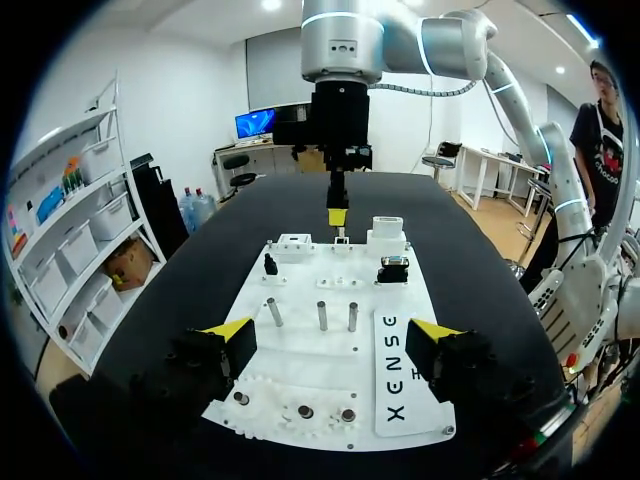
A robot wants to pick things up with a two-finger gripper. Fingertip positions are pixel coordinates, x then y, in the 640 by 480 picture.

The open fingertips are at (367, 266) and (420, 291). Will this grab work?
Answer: Yes

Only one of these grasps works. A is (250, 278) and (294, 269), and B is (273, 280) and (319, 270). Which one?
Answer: A

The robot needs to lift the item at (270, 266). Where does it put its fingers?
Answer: [[259, 274], [286, 272]]

